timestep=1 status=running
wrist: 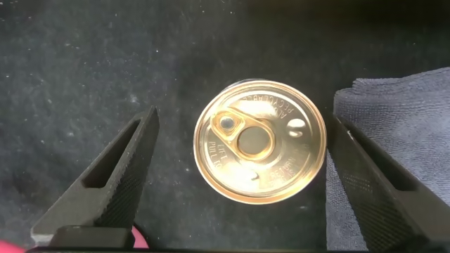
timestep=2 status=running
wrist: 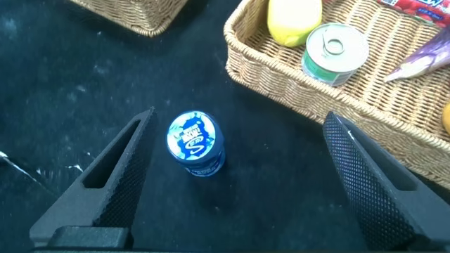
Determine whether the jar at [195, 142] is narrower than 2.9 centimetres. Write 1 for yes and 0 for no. 0
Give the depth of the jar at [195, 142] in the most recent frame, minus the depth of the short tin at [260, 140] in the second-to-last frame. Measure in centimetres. 7.5
